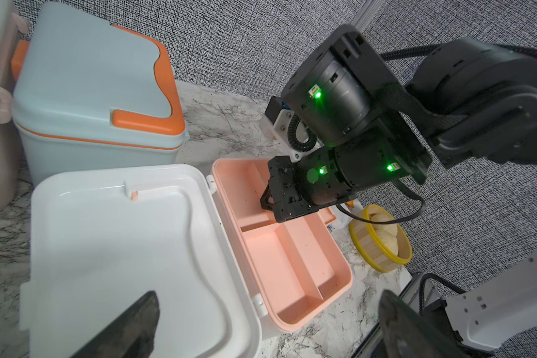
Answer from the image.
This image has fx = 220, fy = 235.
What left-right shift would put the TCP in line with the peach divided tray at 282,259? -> 27mm to the right.
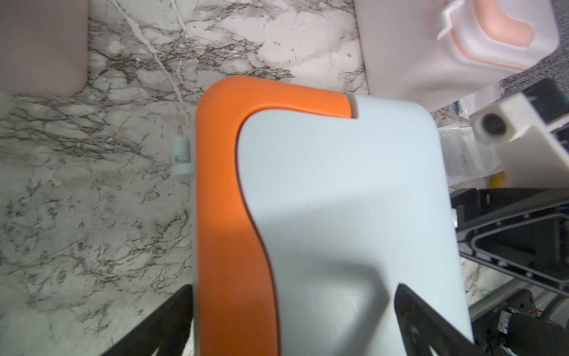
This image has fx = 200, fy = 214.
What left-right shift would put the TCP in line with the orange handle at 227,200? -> 26mm to the left.
